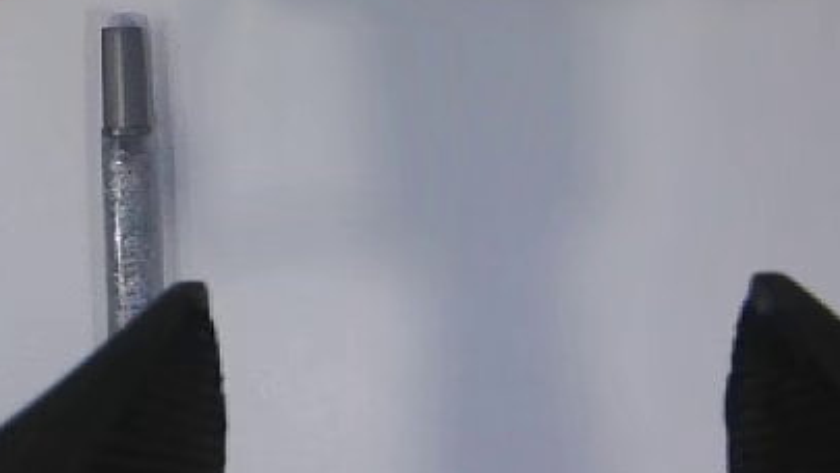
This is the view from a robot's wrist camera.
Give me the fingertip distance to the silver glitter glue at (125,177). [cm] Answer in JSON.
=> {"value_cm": 20.8}
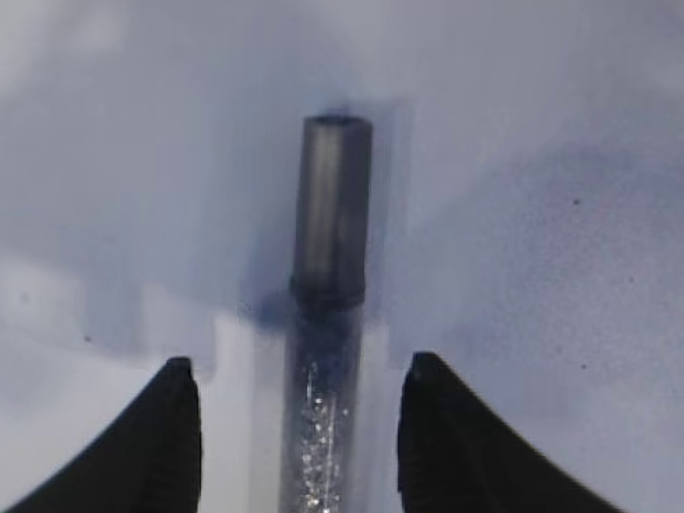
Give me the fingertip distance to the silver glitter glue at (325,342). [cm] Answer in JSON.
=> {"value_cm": 0.8}
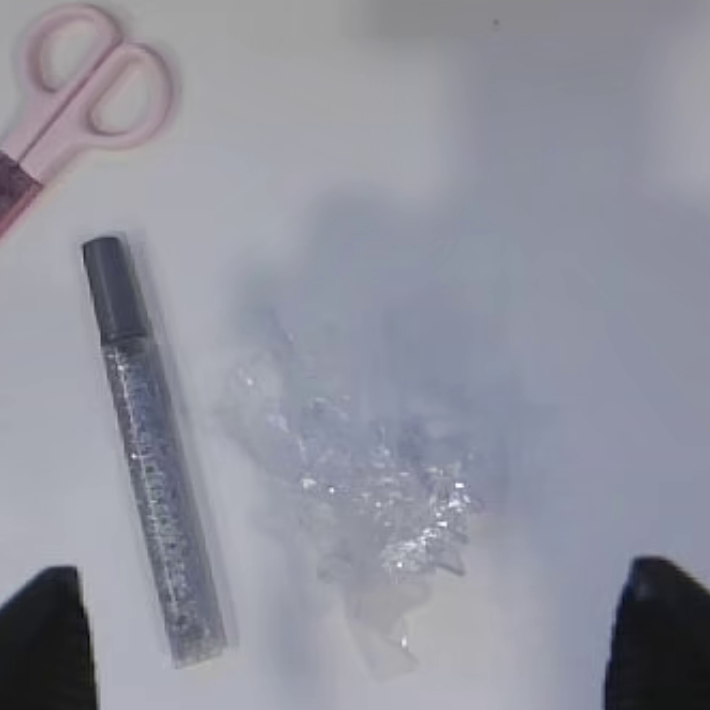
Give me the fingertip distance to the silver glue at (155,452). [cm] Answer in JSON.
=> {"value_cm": 19.9}
